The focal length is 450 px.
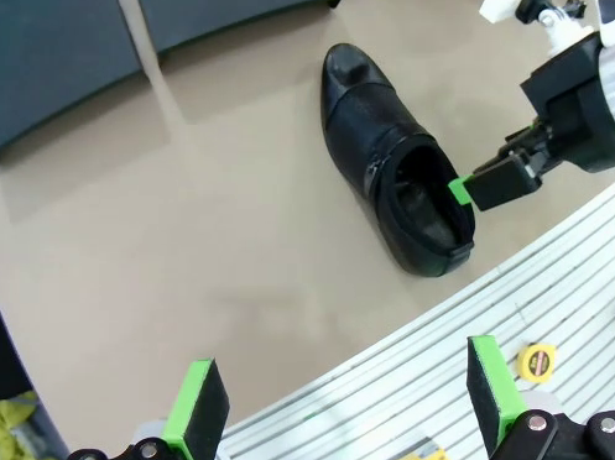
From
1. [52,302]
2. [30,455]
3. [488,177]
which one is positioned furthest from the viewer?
[30,455]

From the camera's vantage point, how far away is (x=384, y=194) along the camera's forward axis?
1.346ft

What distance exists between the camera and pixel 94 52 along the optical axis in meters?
0.41

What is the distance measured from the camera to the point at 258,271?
462mm

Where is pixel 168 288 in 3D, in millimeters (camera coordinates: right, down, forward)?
(-144, 61, 451)

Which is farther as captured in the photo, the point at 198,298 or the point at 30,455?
the point at 30,455

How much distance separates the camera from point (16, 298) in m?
0.43

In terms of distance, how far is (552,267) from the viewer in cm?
63.8

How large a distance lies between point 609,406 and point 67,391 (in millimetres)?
814

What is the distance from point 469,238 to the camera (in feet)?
1.33

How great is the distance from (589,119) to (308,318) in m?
0.32

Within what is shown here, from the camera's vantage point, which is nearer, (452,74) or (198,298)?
(198,298)

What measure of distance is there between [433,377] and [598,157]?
429 mm

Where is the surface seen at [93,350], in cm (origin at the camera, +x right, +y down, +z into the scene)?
(-23.0, 12.7, 43.3)

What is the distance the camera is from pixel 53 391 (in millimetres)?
421

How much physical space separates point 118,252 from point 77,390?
6.23 inches

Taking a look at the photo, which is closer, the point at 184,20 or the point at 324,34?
the point at 184,20

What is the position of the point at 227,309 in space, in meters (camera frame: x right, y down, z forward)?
(-0.083, 0.081, 0.453)

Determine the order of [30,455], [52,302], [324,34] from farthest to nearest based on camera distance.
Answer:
1. [30,455]
2. [324,34]
3. [52,302]

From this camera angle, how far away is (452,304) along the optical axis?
61.8 cm

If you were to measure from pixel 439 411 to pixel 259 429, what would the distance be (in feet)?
0.84

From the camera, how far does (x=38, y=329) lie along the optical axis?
1.409ft

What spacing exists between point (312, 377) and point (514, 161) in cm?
29.1
